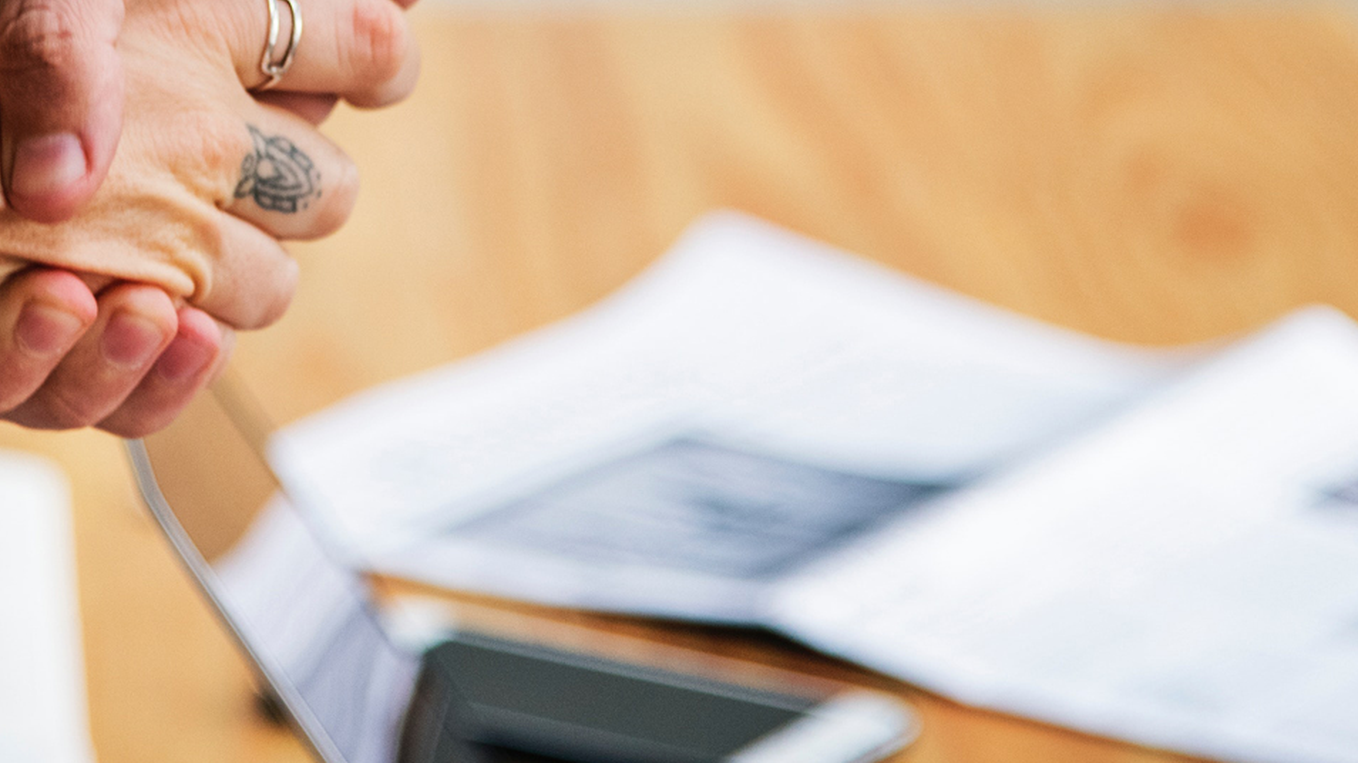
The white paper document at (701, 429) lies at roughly 1.00 m from the camera.
